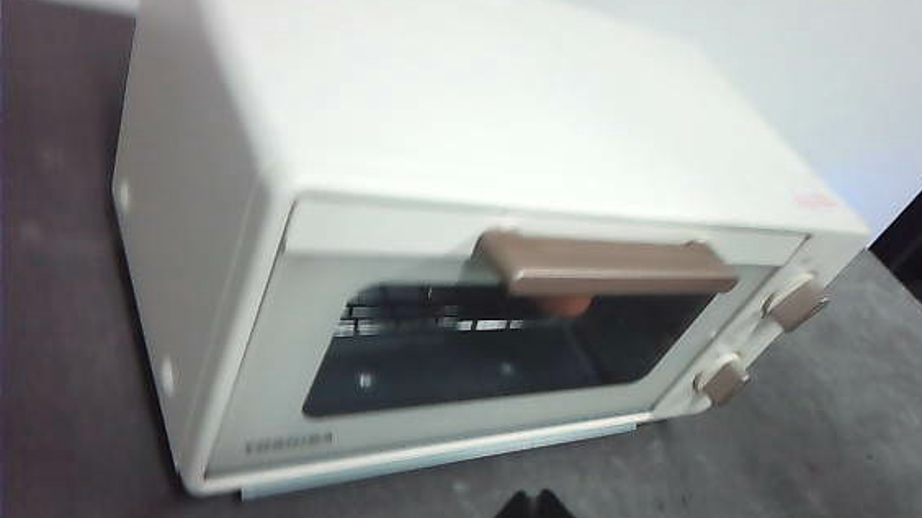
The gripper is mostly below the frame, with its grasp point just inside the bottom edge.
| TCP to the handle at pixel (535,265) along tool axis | 6.6in |
